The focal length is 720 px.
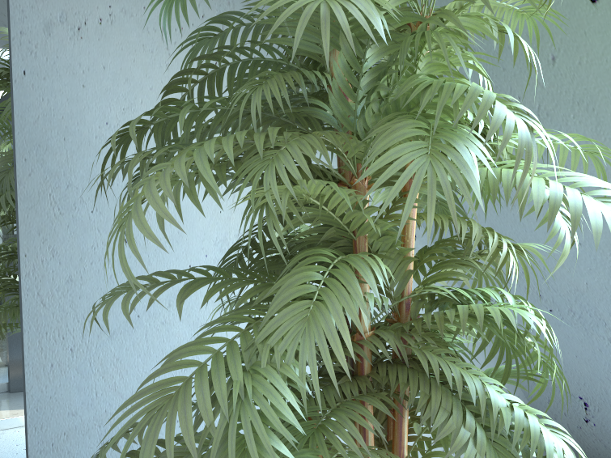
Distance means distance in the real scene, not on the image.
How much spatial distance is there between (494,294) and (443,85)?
413 millimetres

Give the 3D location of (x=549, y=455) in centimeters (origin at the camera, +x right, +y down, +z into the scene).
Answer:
(34, 32, 98)

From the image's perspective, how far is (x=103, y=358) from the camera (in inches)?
81.6

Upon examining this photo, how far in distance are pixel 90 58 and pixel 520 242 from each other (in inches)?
57.2

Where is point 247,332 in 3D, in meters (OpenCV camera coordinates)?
(-0.08, 0.15, 1.01)

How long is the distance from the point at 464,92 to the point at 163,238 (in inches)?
55.3

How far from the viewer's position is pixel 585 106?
1.82m

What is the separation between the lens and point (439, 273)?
1.32 m

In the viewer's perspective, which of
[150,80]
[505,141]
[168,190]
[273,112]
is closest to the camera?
[505,141]

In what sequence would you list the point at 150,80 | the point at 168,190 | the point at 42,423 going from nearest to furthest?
1. the point at 168,190
2. the point at 42,423
3. the point at 150,80

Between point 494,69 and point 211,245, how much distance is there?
990 mm

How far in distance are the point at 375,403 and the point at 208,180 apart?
1.42 feet

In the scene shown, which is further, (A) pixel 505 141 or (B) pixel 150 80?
(B) pixel 150 80

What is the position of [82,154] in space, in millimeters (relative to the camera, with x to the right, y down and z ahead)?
(-624, -208, 2047)

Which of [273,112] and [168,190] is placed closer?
[168,190]

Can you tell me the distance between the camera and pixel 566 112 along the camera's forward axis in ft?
6.15

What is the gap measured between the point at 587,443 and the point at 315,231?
2263 millimetres

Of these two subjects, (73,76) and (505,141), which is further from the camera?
(73,76)

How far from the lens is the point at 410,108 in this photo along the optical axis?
1.05m

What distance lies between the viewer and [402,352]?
3.83 ft

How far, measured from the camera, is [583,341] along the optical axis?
8.10 ft

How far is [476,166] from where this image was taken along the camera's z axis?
940 mm

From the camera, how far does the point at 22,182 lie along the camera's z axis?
1.96 meters
